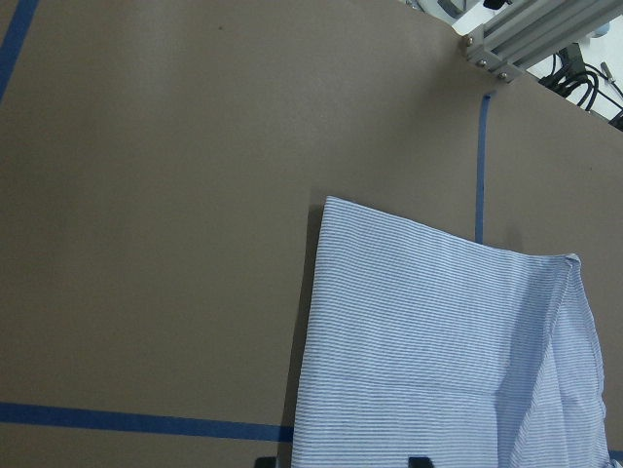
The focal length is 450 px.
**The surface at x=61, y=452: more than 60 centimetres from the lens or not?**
no

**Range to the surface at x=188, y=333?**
about 29.0 centimetres

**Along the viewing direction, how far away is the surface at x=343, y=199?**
about 36.6 centimetres

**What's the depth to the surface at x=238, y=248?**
about 31.7 centimetres

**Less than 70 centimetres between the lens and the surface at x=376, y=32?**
yes

